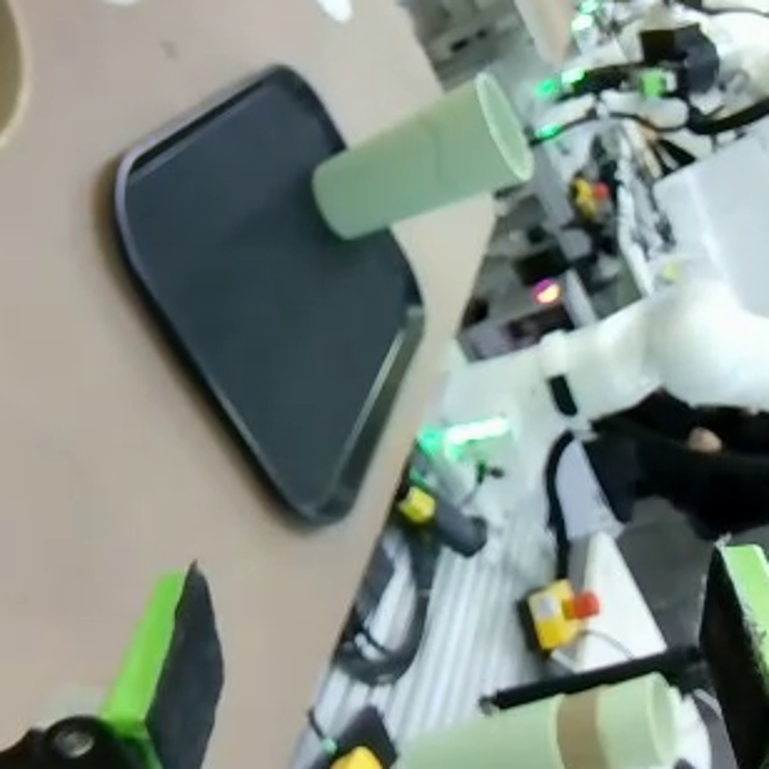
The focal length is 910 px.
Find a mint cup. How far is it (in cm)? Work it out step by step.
Position in the image: (458, 148)
Edge pixels: (328, 221), (518, 119)
Size in the image = √((518 - 328)² + (221 - 119)²) = 216 px
Physical size ≈ 17.2 cm
Distance = focal length × physical size / size in the image = 910 × 17.2 / 216 = 72.5 cm
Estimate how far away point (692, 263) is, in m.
2.51
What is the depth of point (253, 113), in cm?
68.6
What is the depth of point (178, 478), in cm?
46.5
